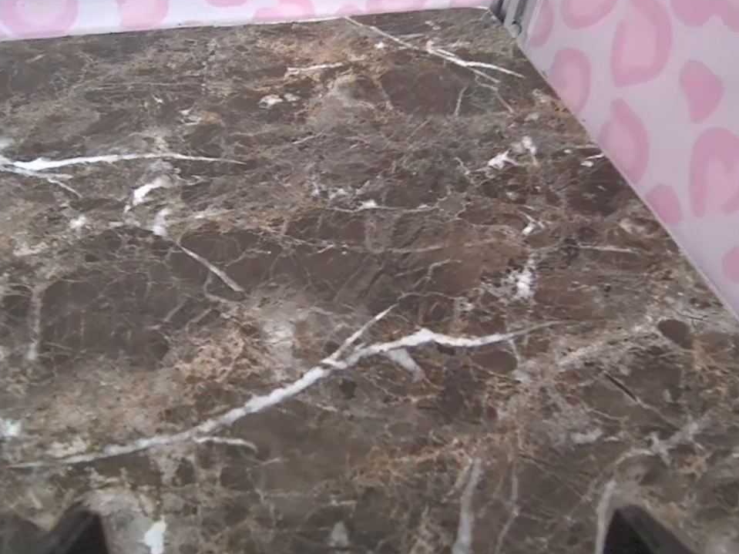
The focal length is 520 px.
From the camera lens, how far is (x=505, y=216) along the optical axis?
1.011ft

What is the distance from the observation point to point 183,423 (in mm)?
221

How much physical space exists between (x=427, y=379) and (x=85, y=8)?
382 mm

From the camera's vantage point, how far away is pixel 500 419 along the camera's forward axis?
237 millimetres

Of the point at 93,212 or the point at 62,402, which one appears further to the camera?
the point at 93,212

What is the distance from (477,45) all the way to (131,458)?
36.8 centimetres

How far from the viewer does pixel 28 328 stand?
23.8 cm

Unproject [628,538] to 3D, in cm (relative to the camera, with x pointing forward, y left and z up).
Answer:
(9.1, -4.4, -4.1)

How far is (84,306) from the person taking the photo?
24.7cm

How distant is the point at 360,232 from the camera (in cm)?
29.0

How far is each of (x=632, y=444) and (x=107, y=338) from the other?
241 mm

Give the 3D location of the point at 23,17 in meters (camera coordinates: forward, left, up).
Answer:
(0.386, 0.271, 0.190)

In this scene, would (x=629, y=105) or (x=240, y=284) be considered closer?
(x=240, y=284)

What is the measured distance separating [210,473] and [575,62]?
421mm

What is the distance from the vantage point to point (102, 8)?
0.398 meters

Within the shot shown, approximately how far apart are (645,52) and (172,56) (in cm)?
34.8

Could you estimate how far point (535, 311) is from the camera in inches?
10.71

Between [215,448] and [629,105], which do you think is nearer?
[215,448]

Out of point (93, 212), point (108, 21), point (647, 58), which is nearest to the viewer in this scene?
point (93, 212)

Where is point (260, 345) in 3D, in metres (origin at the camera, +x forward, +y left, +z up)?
(0.245, 0.052, -0.030)

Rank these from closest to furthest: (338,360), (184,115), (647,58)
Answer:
(338,360), (184,115), (647,58)

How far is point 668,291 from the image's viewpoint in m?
0.288

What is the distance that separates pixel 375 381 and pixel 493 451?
0.188ft
